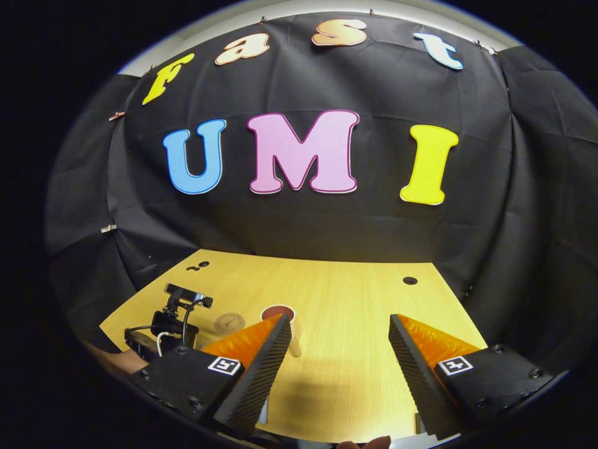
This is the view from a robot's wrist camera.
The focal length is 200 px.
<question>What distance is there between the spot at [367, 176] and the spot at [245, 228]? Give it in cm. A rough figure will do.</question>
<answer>It comes to 52 cm.</answer>
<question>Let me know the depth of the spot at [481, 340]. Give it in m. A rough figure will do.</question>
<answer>Looks like 0.25 m.</answer>
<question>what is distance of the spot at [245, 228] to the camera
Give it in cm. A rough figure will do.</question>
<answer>About 80 cm from the camera.</answer>
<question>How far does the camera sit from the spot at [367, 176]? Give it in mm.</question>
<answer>About 601 mm from the camera.</answer>
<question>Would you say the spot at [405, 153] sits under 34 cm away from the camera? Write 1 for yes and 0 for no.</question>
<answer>0</answer>
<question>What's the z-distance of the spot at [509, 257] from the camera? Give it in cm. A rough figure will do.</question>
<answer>Its depth is about 42 cm.</answer>
